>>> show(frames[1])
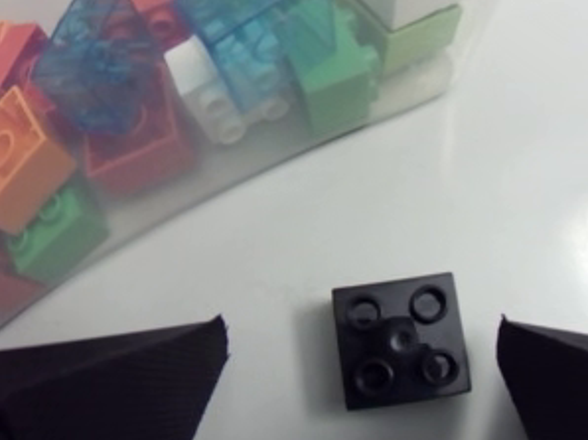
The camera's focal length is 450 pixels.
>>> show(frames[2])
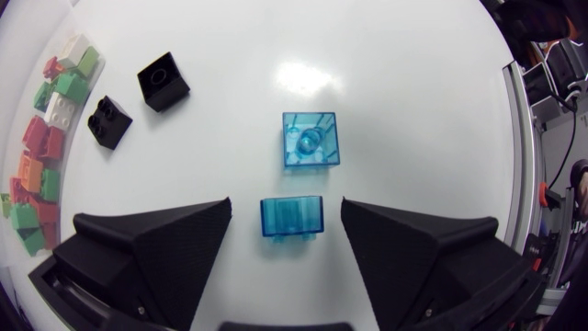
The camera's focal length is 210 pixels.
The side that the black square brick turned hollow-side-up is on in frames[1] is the right.
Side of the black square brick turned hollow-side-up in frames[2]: left.
